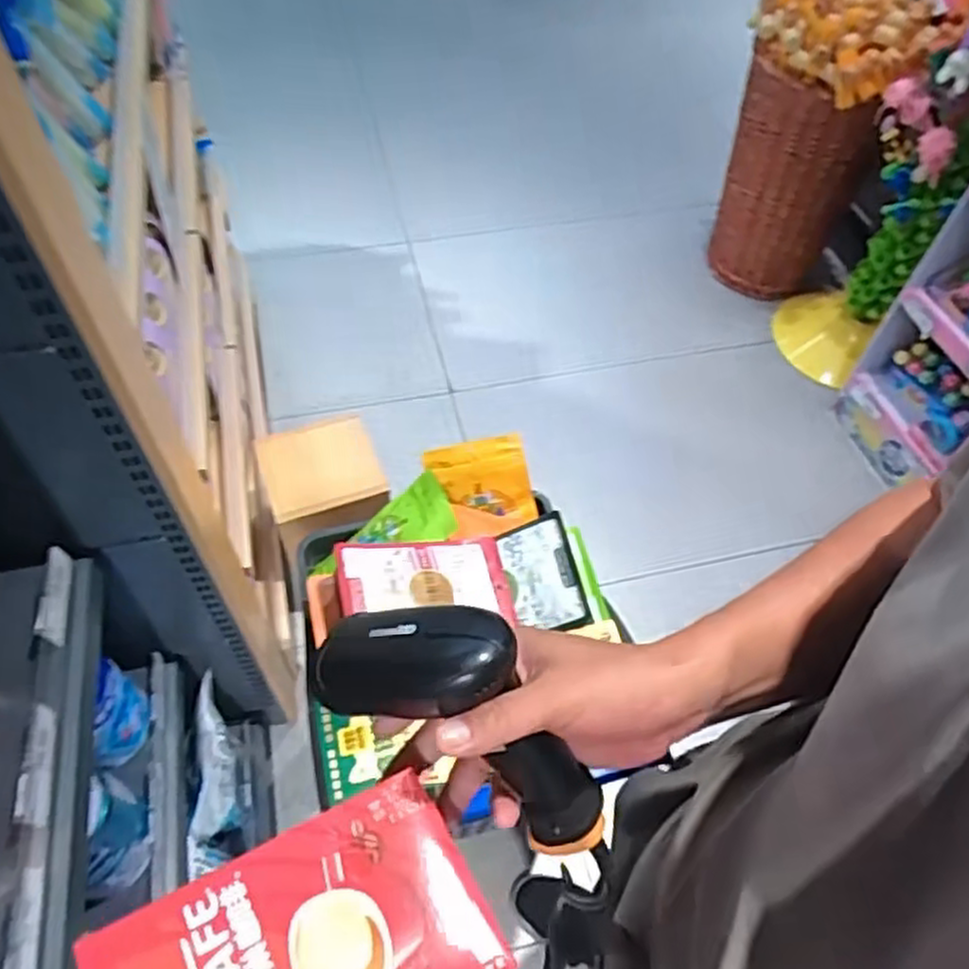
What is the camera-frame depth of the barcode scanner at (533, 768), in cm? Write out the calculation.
Edges: (320, 646), (602, 829)
Physical size across the view ≈ 17.2 cm
Apparent size = √((602 − 320)² + (829 − 646)²) = 336 px
Focal length ≈ 760 px
Depth = focal length × physical size ÷ apparent size = 760 × 17.2 ÷ 336 = 38.9 cm
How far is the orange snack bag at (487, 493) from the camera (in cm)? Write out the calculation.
Edges: (424, 470), (523, 446)
Physical size across the view ≈ 14.6 cm
Apparent size = √((523 − 424)² + (470 − 446)²) = 102 px
Depth = focal length × physical size ÷ apparent size = 760 × 14.6 ÷ 102 = 108.8 cm
